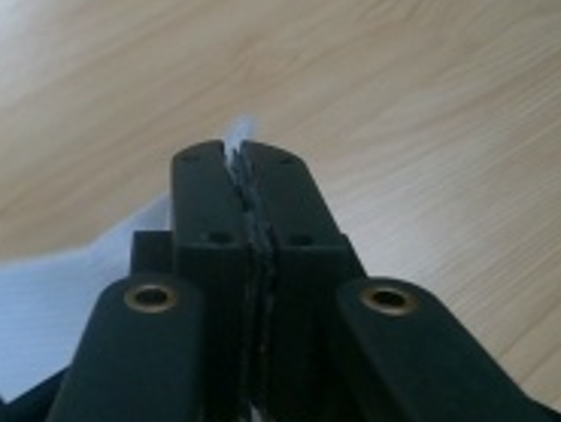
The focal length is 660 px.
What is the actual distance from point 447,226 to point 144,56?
0.148 meters

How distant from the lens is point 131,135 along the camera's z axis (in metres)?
0.268

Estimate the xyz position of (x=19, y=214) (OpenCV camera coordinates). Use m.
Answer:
(-0.100, 0.001, 0.240)

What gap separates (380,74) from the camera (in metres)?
0.304

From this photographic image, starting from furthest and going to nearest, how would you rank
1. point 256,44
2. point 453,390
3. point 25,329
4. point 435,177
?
point 256,44
point 435,177
point 25,329
point 453,390

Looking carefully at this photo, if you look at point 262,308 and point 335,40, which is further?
point 335,40

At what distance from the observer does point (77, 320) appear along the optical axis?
22.2cm

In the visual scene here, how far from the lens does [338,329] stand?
0.257 feet

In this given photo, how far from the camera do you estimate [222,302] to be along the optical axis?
3.41 inches

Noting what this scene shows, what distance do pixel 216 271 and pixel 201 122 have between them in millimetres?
198

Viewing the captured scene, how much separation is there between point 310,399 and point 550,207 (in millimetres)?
215

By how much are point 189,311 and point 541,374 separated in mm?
196

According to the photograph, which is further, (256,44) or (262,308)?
(256,44)

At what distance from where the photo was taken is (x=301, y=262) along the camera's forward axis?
0.284ft

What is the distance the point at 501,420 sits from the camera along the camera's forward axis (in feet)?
0.203

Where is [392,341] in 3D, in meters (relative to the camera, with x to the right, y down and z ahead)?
(0.012, 0.014, 0.072)

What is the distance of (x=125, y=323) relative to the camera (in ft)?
0.235

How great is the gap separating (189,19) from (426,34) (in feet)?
0.365

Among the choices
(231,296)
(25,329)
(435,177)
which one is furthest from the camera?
(435,177)

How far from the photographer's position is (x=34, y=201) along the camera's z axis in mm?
245

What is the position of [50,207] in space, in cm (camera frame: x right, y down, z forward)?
(-8.9, -0.1, 24.4)

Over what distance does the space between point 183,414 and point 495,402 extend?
29mm

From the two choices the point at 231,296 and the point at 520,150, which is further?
the point at 520,150
